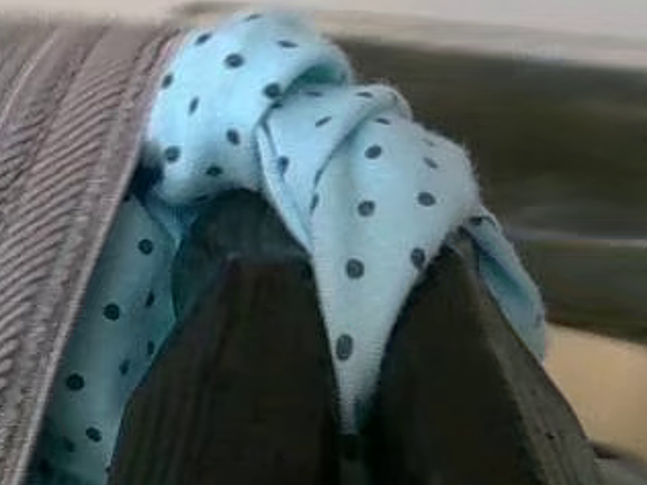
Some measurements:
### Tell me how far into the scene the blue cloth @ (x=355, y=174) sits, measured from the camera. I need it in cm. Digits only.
7.7

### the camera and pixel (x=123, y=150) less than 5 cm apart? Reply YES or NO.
NO

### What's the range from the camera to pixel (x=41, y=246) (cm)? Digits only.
8.6

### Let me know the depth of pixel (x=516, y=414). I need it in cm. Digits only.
6.3

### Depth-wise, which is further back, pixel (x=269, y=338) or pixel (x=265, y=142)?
pixel (x=265, y=142)

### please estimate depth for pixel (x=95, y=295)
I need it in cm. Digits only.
8.7

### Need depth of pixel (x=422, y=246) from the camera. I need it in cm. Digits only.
7.3

